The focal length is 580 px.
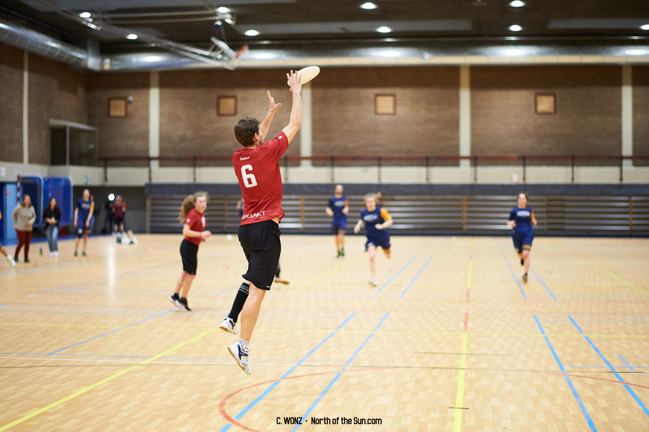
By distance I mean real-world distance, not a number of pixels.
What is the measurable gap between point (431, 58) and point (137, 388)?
81.7 ft

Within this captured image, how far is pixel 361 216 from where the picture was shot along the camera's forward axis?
13077mm

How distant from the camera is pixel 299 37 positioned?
28463 mm

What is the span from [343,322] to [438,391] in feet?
11.5

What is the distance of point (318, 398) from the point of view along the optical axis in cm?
506

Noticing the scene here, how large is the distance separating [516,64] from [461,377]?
24545 millimetres

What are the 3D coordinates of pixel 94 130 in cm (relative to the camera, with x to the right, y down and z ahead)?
(-1231, -456, 3132)

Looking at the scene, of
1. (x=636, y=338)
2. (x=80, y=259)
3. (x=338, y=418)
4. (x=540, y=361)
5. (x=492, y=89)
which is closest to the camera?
(x=338, y=418)

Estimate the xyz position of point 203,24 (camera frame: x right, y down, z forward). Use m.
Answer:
(-5.36, -8.48, 25.87)

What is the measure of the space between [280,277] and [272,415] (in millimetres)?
9293

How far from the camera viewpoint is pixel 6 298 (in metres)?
10.7

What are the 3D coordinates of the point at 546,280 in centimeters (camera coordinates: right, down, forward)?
(506, 147, 1334)

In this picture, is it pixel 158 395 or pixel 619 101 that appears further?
pixel 619 101

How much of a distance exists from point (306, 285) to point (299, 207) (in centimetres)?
1806

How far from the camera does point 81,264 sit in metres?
16.5

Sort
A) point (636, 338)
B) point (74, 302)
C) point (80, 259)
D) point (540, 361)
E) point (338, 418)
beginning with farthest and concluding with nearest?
1. point (80, 259)
2. point (74, 302)
3. point (636, 338)
4. point (540, 361)
5. point (338, 418)

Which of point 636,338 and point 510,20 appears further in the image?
point 510,20

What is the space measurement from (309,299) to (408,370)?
4.88 m

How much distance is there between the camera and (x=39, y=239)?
26343mm

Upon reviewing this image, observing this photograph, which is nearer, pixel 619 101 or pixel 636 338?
pixel 636 338

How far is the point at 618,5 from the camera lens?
2253 centimetres

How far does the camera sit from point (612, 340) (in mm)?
7415

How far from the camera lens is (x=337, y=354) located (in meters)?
6.69
